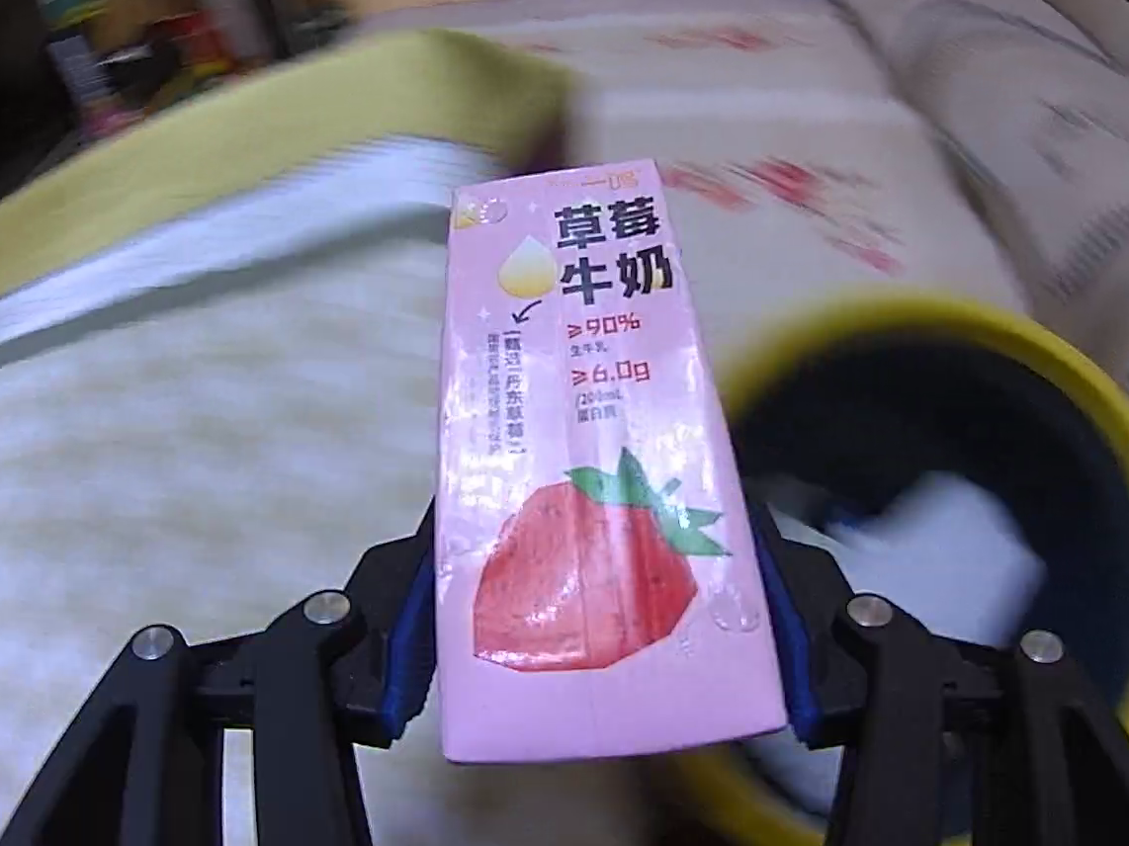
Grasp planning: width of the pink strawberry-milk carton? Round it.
0.05 m

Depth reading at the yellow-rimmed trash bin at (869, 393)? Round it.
0.26 m

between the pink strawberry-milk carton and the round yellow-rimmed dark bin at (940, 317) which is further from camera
the round yellow-rimmed dark bin

